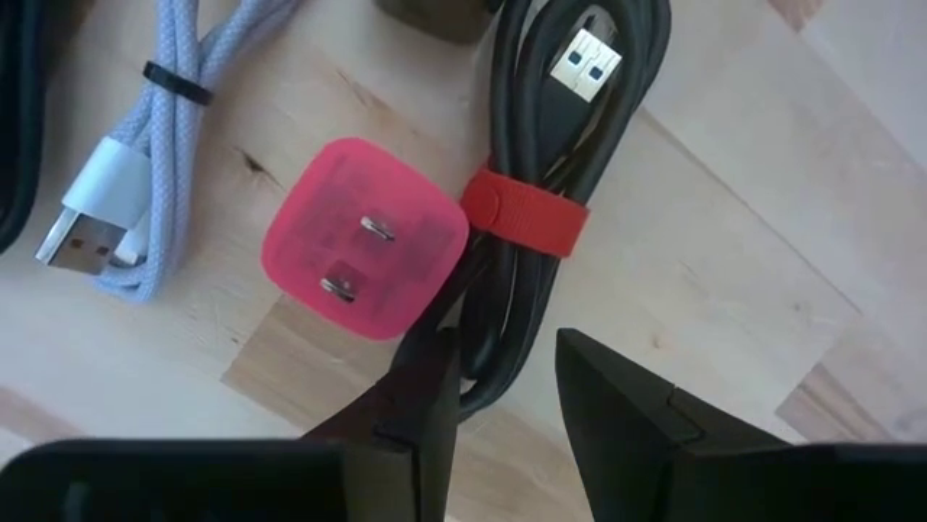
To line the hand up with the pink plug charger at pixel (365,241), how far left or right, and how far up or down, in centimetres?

Left 3.0 cm / up 2.7 cm

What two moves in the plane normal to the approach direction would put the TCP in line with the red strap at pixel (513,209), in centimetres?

Right 0.0 cm / up 3.0 cm

